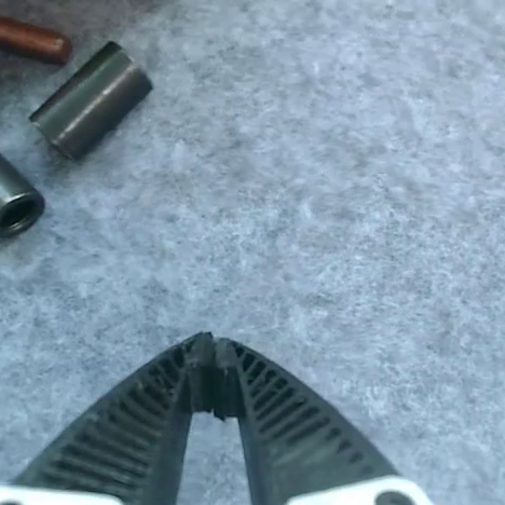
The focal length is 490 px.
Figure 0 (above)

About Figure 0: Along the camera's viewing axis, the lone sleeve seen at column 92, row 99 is 141 millimetres out.
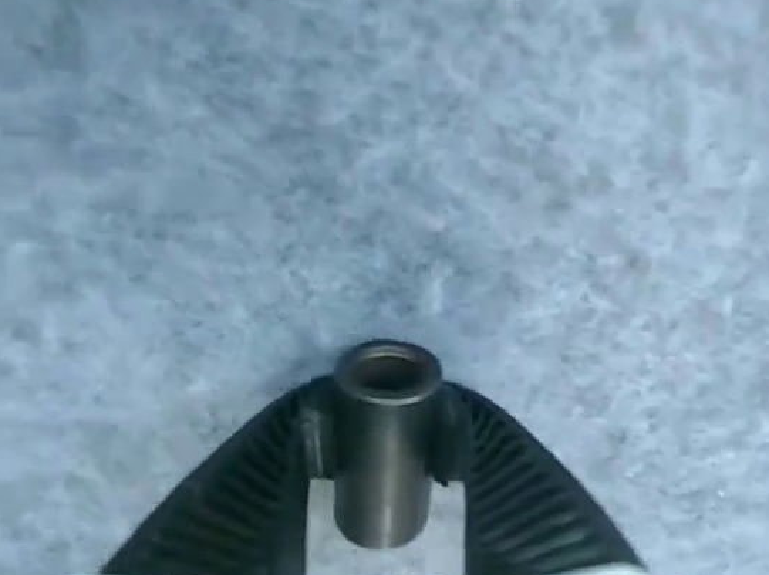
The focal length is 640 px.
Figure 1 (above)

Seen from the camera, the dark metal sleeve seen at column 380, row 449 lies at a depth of 108 millimetres.
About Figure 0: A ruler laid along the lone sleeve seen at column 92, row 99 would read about 34 millimetres.
